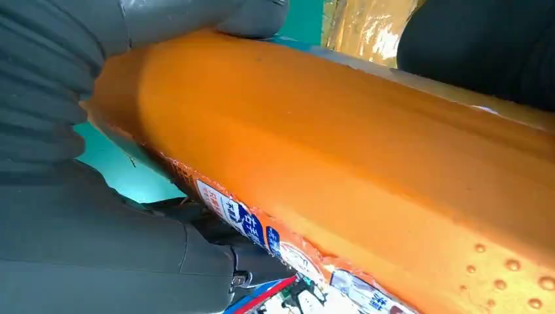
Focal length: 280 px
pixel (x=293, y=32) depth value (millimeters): 345
